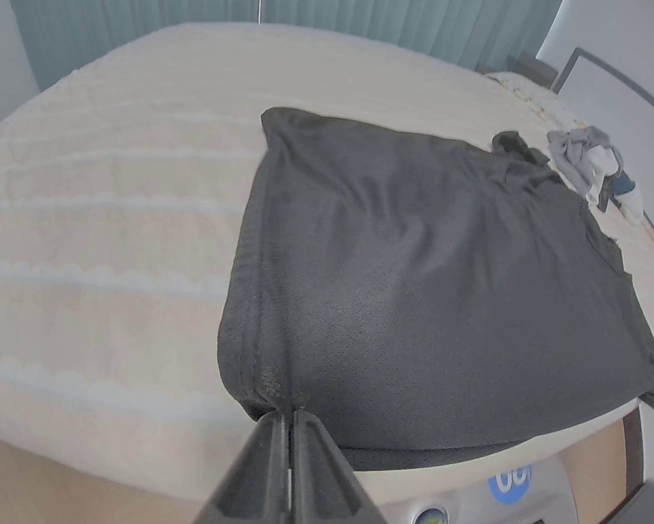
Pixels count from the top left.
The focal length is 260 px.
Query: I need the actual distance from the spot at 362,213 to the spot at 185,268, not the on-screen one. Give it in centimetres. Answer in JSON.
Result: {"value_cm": 14}
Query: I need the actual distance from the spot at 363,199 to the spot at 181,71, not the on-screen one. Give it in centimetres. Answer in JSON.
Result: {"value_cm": 46}
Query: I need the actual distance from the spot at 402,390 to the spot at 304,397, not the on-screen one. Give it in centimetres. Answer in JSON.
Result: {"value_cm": 6}
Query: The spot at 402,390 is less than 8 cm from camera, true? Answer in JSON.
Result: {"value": false}
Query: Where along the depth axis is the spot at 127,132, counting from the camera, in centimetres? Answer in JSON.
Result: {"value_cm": 24}
